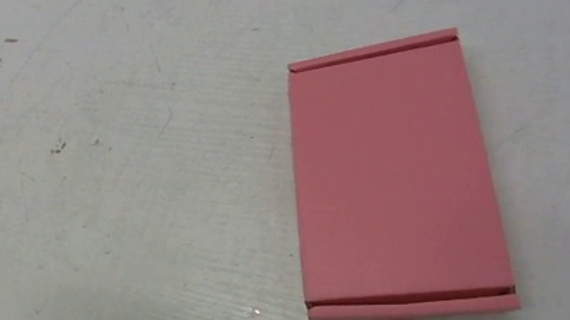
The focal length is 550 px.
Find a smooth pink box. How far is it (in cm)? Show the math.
Pixel: (400, 229)
Edges: (298, 208), (489, 167)
Apparent size = √((489 − 298)² + (208 − 167)²) = 195 px
Real size ≈ 7.9 cm
Depth = focal length × real size / apparent size = 550 × 7.9 / 195 = 22.3 cm
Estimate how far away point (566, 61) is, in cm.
24.8
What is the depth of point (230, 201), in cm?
28.2
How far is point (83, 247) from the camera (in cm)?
30.3
